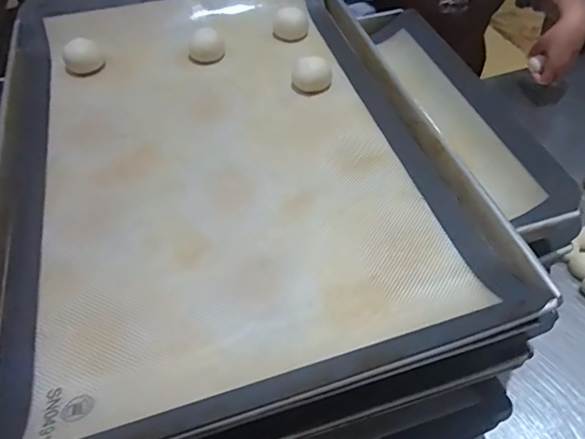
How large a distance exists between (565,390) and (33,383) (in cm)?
61.7

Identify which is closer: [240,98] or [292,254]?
[292,254]

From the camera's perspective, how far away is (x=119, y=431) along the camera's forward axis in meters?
0.294

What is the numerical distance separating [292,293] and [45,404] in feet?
0.575

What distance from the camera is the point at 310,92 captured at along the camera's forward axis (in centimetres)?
53.1

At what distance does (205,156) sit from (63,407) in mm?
241

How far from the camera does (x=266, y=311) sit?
35.6 cm

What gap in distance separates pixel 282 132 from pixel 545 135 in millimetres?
728

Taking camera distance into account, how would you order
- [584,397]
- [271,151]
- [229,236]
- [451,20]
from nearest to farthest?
[229,236] → [271,151] → [584,397] → [451,20]

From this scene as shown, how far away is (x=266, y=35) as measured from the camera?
0.608m

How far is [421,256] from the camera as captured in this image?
1.268 feet

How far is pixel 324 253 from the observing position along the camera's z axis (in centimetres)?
39.8

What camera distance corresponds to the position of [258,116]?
513 mm

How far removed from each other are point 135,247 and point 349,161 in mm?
208

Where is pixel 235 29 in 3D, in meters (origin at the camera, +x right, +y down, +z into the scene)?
(-0.069, -0.233, 0.598)

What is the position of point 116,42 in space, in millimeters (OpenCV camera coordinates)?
(-211, -213, 594)

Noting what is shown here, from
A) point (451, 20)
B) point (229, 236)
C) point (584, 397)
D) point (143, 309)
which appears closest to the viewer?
point (143, 309)

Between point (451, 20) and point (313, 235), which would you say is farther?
point (451, 20)

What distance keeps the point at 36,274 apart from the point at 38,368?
0.086 metres

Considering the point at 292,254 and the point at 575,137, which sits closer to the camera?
the point at 292,254

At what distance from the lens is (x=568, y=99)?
1.007 m

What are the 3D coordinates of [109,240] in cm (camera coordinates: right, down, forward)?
(-15.2, 1.7, 41.8)

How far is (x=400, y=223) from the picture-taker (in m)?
0.412
